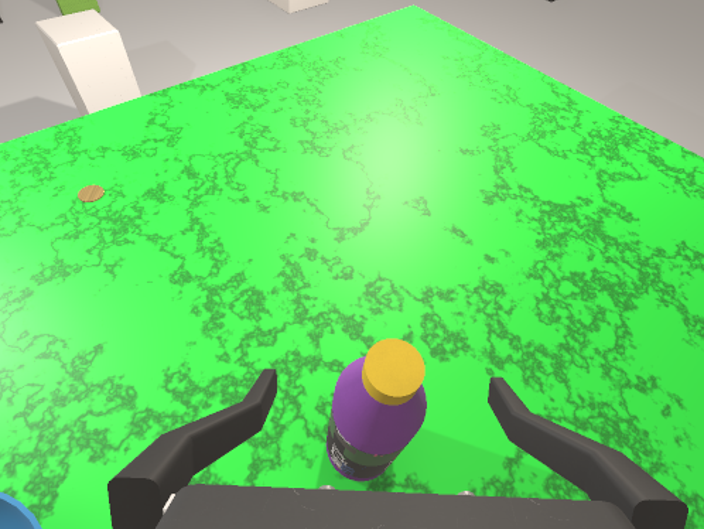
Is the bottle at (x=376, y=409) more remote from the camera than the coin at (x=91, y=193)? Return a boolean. False
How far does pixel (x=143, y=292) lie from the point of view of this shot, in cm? 39.2 centimetres.
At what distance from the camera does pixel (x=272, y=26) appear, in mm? 2109 millimetres.
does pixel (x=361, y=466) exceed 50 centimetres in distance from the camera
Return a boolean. False
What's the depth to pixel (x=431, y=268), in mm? 440 millimetres.
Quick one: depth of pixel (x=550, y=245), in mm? 476 millimetres.
